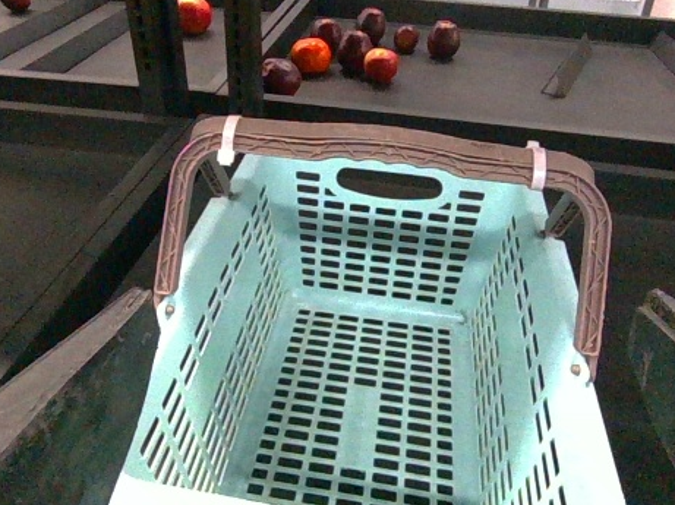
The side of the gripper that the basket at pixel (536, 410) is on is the right.
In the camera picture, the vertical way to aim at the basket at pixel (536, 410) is down.
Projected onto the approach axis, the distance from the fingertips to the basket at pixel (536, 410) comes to 7.5 inches.
